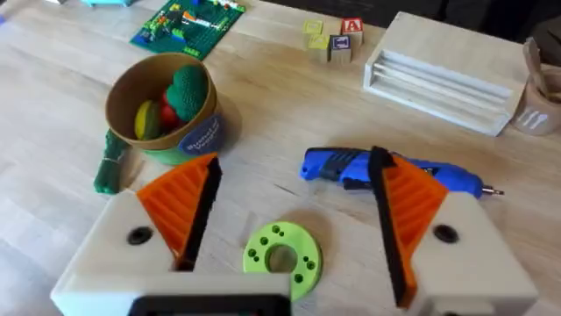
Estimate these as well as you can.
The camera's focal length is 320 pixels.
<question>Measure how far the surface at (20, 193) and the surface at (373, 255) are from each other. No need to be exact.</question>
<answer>53cm.</answer>
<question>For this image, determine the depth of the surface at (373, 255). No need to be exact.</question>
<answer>38cm.</answer>
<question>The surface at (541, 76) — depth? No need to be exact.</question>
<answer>38cm.</answer>
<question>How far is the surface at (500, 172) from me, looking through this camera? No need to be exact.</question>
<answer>42cm.</answer>
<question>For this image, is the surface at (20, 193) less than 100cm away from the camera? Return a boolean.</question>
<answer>True</answer>
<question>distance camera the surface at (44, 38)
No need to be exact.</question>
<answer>71cm.</answer>
